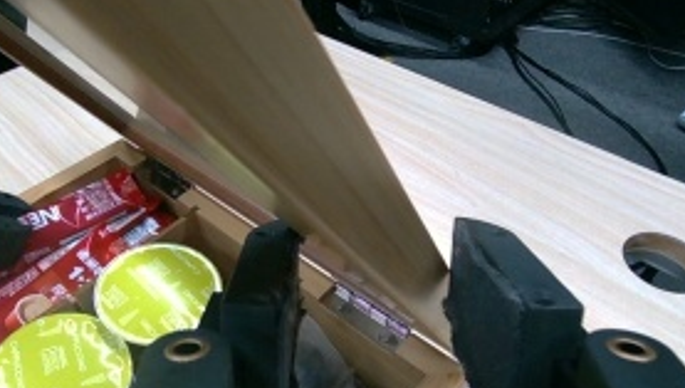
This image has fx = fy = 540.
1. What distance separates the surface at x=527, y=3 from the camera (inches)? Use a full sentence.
The surface at x=527, y=3 sits 72.0 in from the camera.
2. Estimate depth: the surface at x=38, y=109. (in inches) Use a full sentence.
In this image, the depth of the surface at x=38, y=109 is roughly 18.4 in.
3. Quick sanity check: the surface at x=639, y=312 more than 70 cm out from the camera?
No.
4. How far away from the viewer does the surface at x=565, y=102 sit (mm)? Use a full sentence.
Measured from the camera, the surface at x=565, y=102 is 1615 mm away.
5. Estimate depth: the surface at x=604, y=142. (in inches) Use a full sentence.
The surface at x=604, y=142 is at a depth of 57.9 in.
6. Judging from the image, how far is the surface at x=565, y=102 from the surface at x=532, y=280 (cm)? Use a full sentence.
From the surface at x=565, y=102 to the surface at x=532, y=280 it is 168.2 cm.
